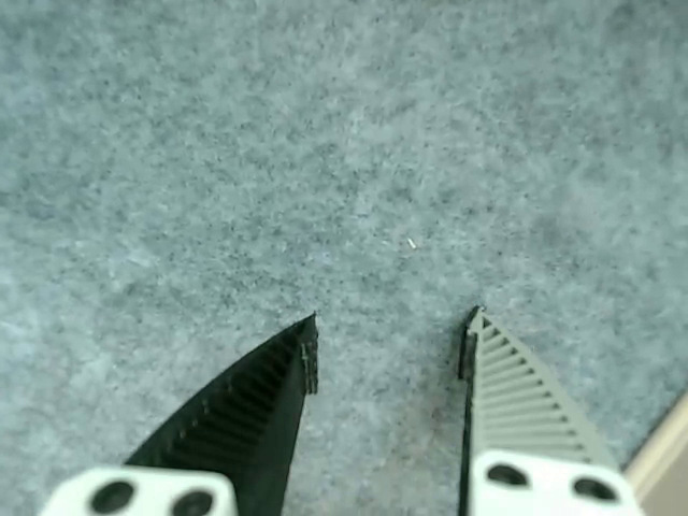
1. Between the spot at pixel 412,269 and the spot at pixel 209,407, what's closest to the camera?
spot at pixel 209,407
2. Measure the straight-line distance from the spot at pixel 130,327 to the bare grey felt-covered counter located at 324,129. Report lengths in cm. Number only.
7.0
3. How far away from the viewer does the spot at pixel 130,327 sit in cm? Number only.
12.5
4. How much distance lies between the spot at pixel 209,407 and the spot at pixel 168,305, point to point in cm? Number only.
4.4
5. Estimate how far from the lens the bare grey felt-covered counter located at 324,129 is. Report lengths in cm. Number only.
11.8
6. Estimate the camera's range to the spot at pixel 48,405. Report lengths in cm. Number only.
12.9
